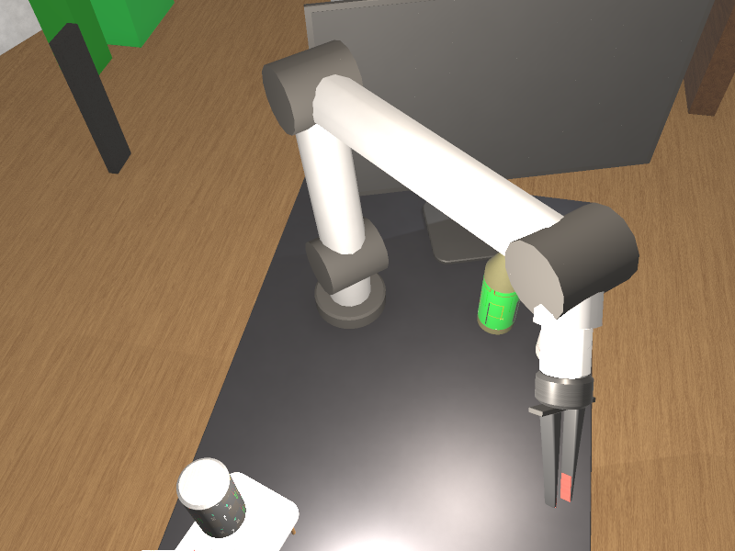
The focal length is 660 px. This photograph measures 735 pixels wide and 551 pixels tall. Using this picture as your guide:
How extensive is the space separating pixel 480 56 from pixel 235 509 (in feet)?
2.419

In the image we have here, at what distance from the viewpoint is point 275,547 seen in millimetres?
878

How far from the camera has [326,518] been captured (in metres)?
0.966

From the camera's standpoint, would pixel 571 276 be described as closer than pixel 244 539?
Yes

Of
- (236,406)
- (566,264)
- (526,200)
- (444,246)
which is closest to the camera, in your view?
(566,264)

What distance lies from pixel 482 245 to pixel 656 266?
1440 millimetres

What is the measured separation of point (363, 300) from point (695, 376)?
1486 millimetres

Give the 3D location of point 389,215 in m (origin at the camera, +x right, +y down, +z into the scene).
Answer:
(0.044, -0.123, 1.340)

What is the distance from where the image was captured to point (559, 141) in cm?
115.0

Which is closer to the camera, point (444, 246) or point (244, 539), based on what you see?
point (244, 539)

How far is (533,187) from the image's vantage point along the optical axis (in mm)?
2708

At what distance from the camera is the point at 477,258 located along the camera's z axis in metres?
1.250

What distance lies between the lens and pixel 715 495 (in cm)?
190.4

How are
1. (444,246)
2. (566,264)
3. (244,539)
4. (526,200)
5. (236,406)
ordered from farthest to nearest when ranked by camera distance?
1. (444,246)
2. (236,406)
3. (244,539)
4. (526,200)
5. (566,264)

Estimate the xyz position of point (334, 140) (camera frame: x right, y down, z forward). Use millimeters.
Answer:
(-46, -189, 923)

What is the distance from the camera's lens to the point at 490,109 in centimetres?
107.6

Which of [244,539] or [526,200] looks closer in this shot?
[526,200]

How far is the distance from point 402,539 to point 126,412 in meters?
1.460

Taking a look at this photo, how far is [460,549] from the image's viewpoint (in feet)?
3.057

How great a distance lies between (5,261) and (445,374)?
213.3 cm

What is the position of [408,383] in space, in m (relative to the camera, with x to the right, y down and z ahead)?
(0.068, 0.181, 1.099)

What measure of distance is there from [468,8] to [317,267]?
1.515 feet

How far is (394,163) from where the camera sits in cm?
80.6
